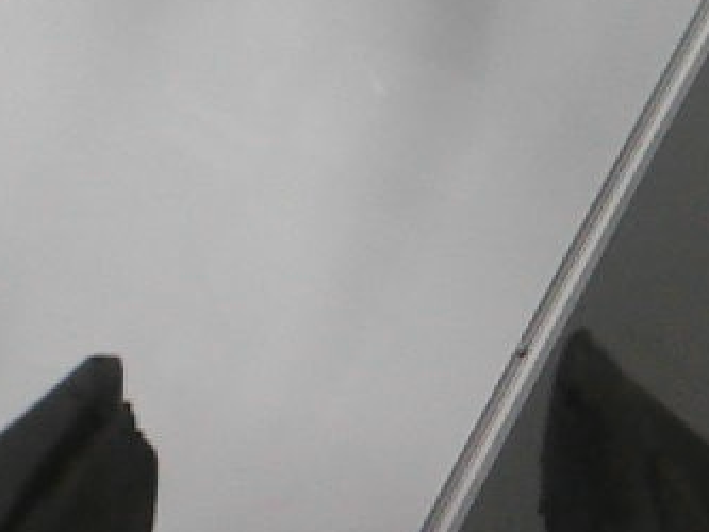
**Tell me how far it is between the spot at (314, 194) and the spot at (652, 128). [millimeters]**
166 millimeters

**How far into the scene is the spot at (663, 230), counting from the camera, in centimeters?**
112.0 centimeters

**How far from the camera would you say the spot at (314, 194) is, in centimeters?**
34.9 centimeters

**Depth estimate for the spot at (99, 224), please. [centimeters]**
30.7 centimeters

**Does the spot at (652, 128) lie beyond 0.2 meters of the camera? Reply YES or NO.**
YES

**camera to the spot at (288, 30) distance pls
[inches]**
13.0 inches

